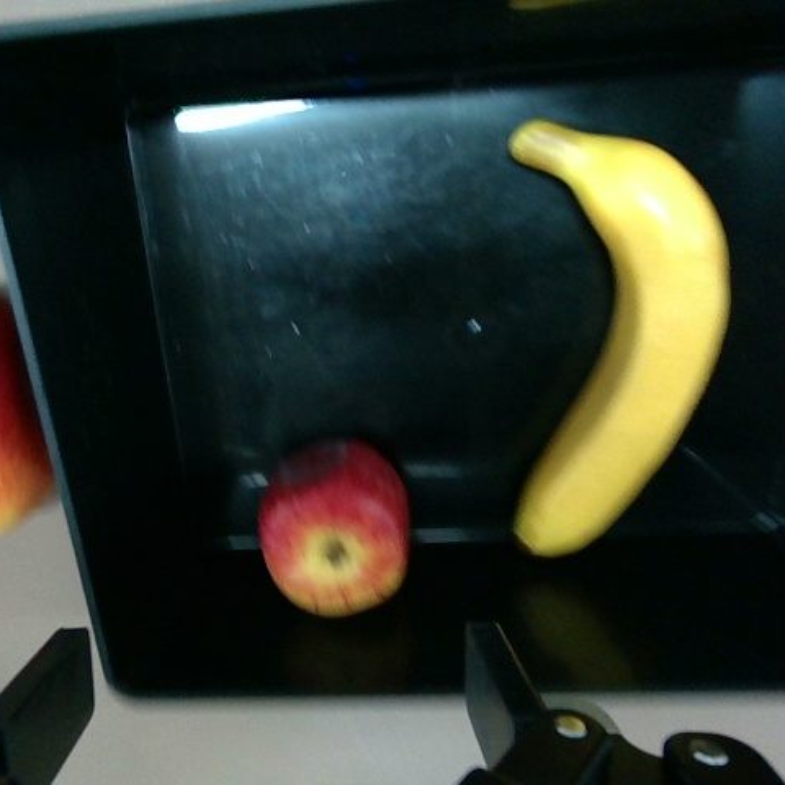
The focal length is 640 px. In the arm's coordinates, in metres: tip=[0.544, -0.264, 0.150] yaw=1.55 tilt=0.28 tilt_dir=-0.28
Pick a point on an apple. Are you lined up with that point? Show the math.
Apple: pixel (334, 507)
Going straight down, the gripper lands at: (324, 413)
Offset right in the image ≈ 0.008 m
Offset up in the image ≈ -0.018 m
Image right, in the arm's axes = (cos(yaw), sin(yaw)) = (cos(1.55), sin(1.55)) = (0.021, 1.000)
Image up, in the arm's axes = (-sin(yaw), cos(yaw)) = (-1.000, 0.021)
Move = offset right × image right + offset up × image up = 0.008 × (0.021, 1.000) + (-0.018) × (-1.000, 0.021) = (0.018, 0.008) m
Target = tip + move = (0.544, -0.264) + (0.018, 0.008) = (0.562, -0.256) m
Distance to move = √(0.018² + 0.008²) = 0.01970 m
Lined up (within 0.02 m)? 0.01970 < 0.02, so yes
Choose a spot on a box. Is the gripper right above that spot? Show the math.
Box: pixel (278, 241)
Going straight down, the gripper lands at: (324, 413)
Offset right in the image ≈ -0.019 m
Offset up in the image ≈ 0.083 m
Image right, in the arm's axes = (cos(yaw), sin(yaw)) = (cos(1.55), sin(1.55)) = (0.021, 1.000)
Image up, in the arm's axes = (-sin(yaw), cos(yaw)) = (-1.000, 0.021)
Move = offset right × image right + offset up × image up = -0.019 × (0.021, 1.000) + 0.083 × (-1.000, 0.021) = (-0.083, -0.017) m
Target = tip + move = (0.544, -0.264) + (-0.083, -0.017) = (0.461, -0.281) m
Distance to move = √((-0.083)² + (-0.017)²) = 0.085 m
Lined up (within 0.02 m)? 0.085 ≥ 0.02, so no
